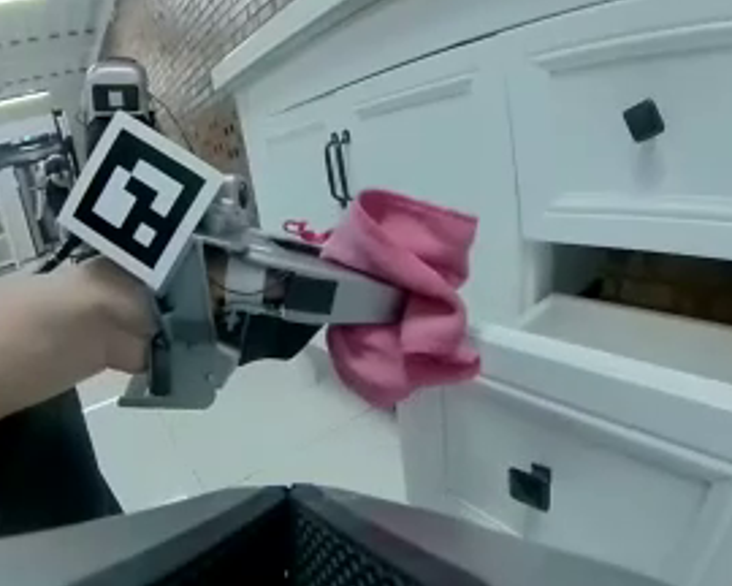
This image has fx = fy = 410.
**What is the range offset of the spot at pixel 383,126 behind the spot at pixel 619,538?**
by 33.1 cm

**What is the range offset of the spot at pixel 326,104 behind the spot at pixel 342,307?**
by 40.4 cm

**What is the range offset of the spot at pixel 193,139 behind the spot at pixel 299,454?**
by 156.1 cm

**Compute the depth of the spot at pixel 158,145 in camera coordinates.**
16.9 cm or so.

